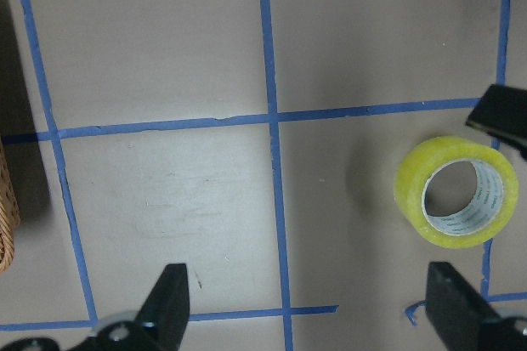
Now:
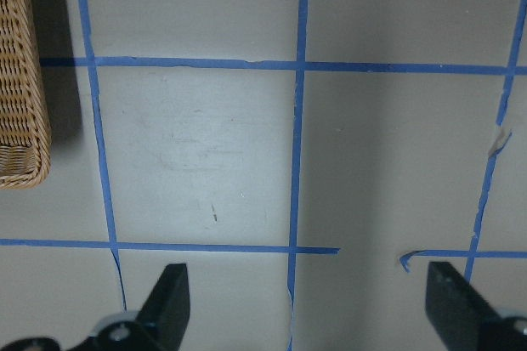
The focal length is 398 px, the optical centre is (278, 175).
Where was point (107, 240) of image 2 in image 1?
[87, 318]
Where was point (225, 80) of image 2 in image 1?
[195, 140]
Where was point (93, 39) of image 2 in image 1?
[54, 112]
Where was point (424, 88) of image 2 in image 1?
[408, 128]
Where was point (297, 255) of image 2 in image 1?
[293, 317]
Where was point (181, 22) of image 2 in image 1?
[143, 86]
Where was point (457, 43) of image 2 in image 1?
[437, 79]
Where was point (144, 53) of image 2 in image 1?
[108, 121]
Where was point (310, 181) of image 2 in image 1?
[298, 237]
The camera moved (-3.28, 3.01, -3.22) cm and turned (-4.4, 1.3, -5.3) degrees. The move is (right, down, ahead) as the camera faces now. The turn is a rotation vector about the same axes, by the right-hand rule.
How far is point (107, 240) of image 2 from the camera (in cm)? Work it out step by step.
Match in image 1: (87, 318)
Lens distortion: small
With the camera's turn undone = (87, 318) rotated by (4.4, -1.3, 5.3) degrees = (69, 268)
Shift in x = 69 - 107 = -38 px
Pixels from centre = 69 - 278 = -209 px
Depth = (focal length * move right - pixels from centre * move ahead) / shift = (398 * (-3.28) - (-209) * (-3.22)) / (-38) = (-1305.44 - 672.98) / (-38) = -1978.42 / (-38) = 52.1 cm
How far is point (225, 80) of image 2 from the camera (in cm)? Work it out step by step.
Match in image 1: (195, 140)
Lens distortion: small
With the camera's turn undone = (195, 140) rotated by (4.4, -1.3, 5.3) degrees = (190, 101)
Shift in x = 190 - 225 = -35 px
Pixels from centre = 190 - 278 = -88 px
Depth = (focal length * move right - pixels from centre * move ahead) / shift = (398 * (-3.28) - (-88) * (-3.22)) / (-35) = (-1305.44 - 283.36) / (-35) = -1588.8 / (-35) = 45.4 cm
